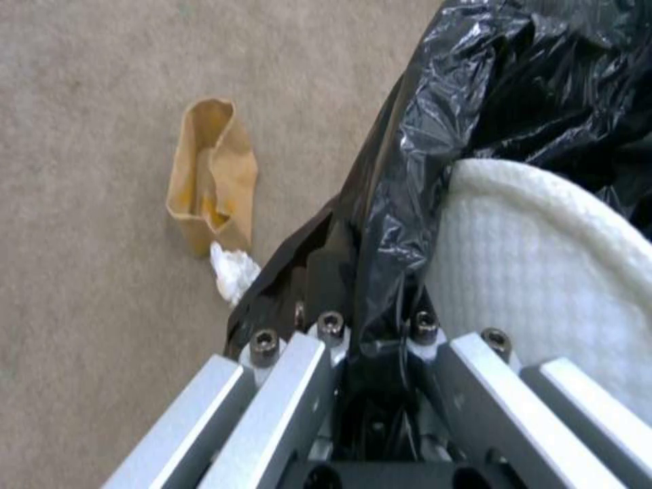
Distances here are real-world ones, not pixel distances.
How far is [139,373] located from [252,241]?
0.19 meters

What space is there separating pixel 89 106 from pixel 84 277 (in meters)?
0.21

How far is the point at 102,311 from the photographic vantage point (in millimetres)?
408

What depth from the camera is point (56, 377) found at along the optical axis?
372mm

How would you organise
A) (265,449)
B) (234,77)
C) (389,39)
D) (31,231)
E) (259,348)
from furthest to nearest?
1. (389,39)
2. (234,77)
3. (31,231)
4. (259,348)
5. (265,449)

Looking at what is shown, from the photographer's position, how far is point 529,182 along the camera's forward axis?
11.2 cm

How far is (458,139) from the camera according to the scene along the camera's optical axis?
114mm

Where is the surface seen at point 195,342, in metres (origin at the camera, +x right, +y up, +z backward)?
(-0.166, -0.095, -0.424)

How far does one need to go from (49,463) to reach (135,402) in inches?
3.34

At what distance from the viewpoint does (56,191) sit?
0.44m

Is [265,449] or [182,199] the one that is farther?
[182,199]

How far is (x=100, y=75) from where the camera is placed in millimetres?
522

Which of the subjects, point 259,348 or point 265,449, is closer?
point 265,449

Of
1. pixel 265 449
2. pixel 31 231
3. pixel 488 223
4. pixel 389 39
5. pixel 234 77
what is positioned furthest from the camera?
pixel 389 39

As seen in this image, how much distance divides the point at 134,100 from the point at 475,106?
1.824 feet

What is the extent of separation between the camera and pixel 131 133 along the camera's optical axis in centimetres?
50.3

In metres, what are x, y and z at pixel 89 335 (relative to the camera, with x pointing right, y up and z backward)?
(-0.281, -0.083, -0.396)

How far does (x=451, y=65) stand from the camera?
0.12 meters

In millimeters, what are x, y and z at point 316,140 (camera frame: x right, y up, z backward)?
(-16, 138, -600)

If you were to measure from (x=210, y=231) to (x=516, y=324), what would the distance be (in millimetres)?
369

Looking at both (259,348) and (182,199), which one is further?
(182,199)

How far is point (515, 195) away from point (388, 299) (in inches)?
2.22

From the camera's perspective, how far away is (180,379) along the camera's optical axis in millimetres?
405
